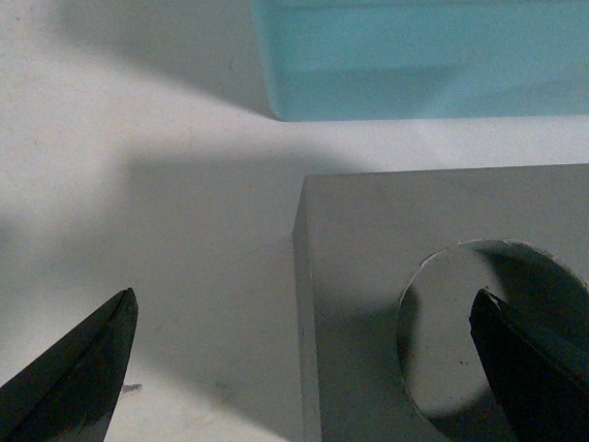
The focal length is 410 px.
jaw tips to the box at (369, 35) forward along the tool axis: 58 millimeters
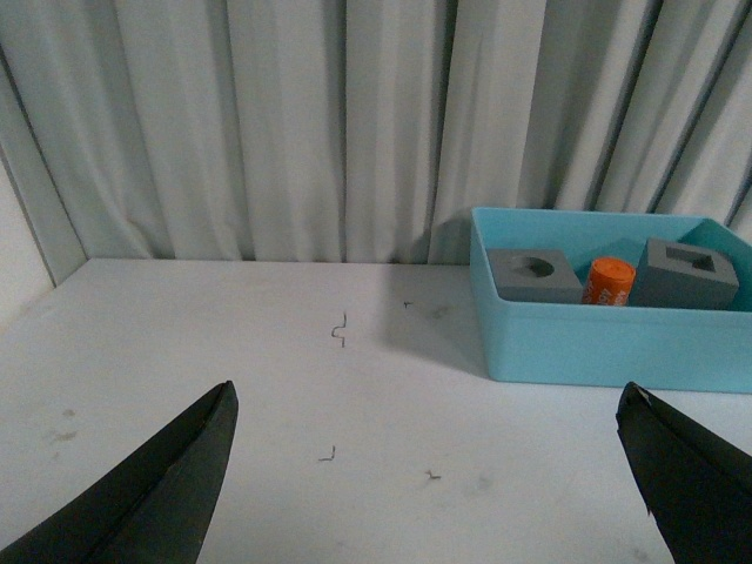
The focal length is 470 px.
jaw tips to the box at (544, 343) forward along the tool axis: 284 millimeters
